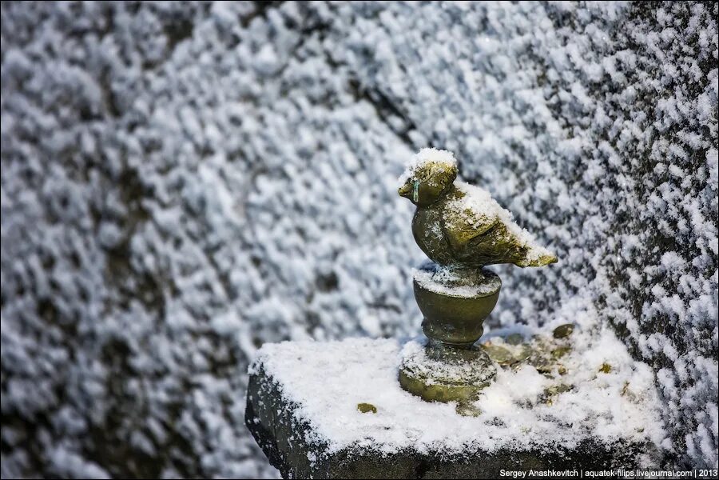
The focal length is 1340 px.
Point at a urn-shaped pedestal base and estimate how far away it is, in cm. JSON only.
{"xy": [450, 334], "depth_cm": 81.7}
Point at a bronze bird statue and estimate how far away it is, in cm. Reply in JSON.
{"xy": [463, 218], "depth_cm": 79.0}
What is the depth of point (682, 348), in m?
0.799
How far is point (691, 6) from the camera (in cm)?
80.7
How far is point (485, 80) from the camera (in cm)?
98.5
